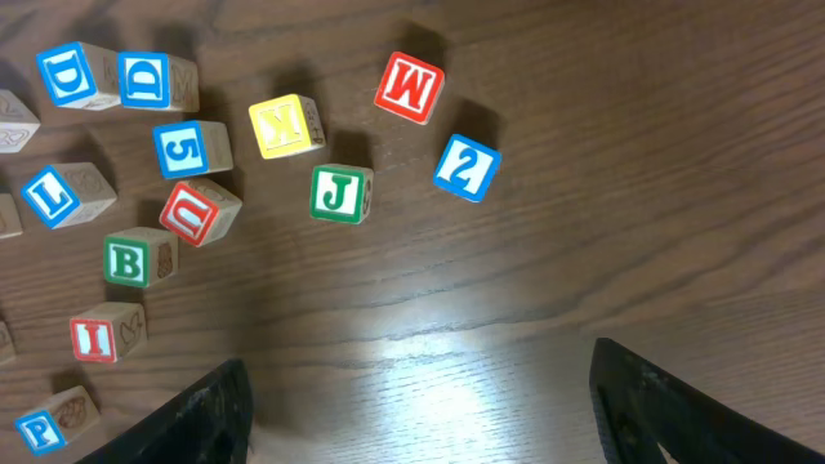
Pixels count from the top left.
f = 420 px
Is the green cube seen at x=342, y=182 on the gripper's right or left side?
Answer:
left
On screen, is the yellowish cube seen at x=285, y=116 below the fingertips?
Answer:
no
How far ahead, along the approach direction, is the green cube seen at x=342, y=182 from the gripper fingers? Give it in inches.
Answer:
6.1 inches
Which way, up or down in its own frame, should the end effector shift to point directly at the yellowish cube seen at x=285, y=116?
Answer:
up
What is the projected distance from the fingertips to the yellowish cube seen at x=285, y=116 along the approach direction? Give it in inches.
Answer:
6.5 inches
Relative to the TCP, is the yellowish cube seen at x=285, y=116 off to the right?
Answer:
no
